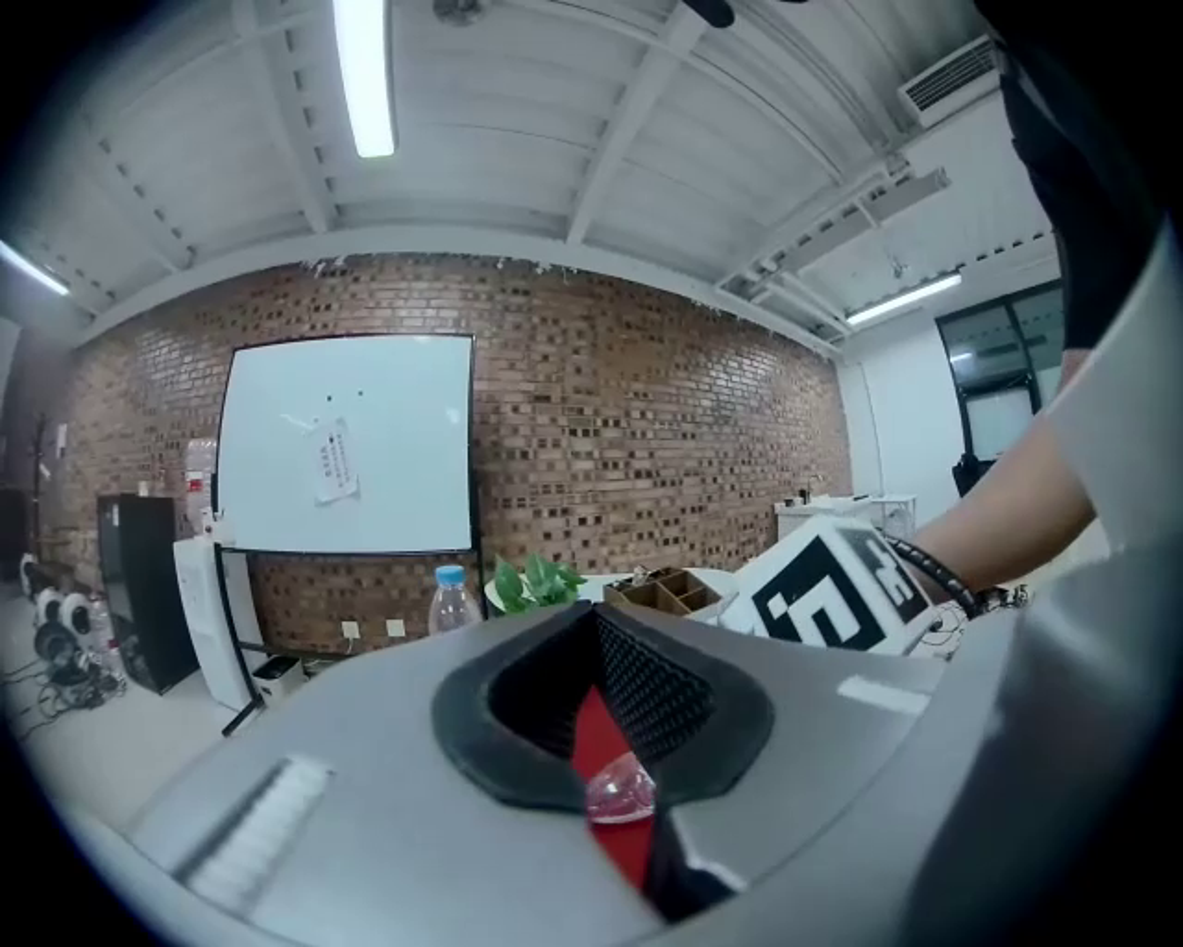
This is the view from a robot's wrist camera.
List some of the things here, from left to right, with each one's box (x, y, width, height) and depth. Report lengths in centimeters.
- clear plastic bottle: [429, 564, 53, 70]; 28.3 cm
- green potted plant: [494, 553, 92, 61]; 45.5 cm
- brown compartment box: [604, 570, 115, 46]; 57.8 cm

